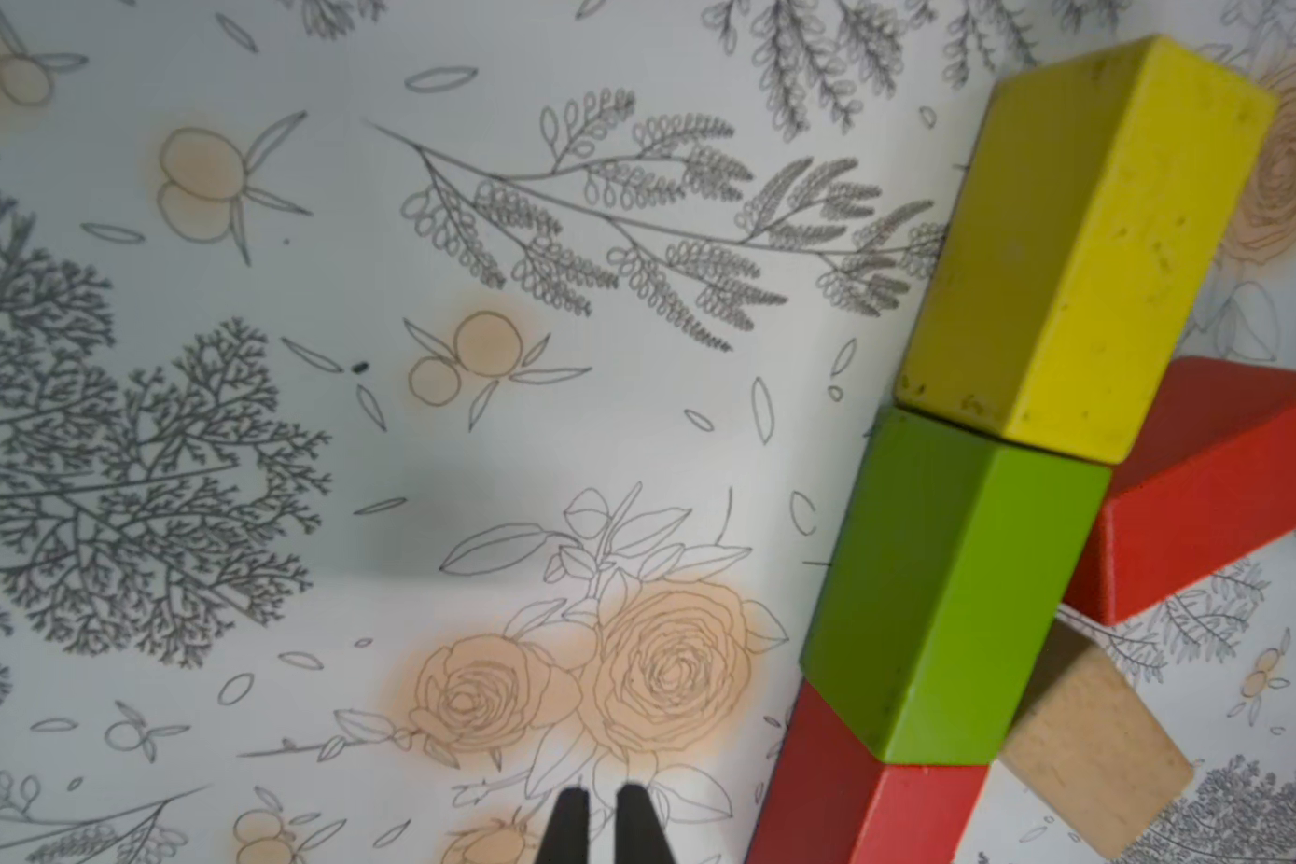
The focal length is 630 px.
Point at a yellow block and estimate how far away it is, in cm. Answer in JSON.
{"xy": [1121, 138], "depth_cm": 9.6}
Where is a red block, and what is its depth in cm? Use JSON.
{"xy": [859, 826], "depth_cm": 12.7}
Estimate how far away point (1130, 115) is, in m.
0.10
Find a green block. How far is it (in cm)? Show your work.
Position in the image: (971, 511)
Endpoints: (888, 762), (996, 441)
Apparent size = √((996 - 888)² + (762 - 441)²) = 339 px
Physical size ≈ 6.0 cm
Depth = focal length × physical size / apparent size = 630 × 6.0 / 339 = 11.2 cm
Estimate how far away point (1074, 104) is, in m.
0.10
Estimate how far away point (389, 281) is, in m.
0.10
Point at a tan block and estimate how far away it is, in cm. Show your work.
Position in the image: (1090, 752)
Endpoints: (1037, 793), (1133, 691)
Apparent size = √((1133 - 1037)² + (793 - 691)²) = 140 px
Physical size ≈ 2.9 cm
Depth = focal length × physical size / apparent size = 630 × 2.9 / 140 = 13.1 cm
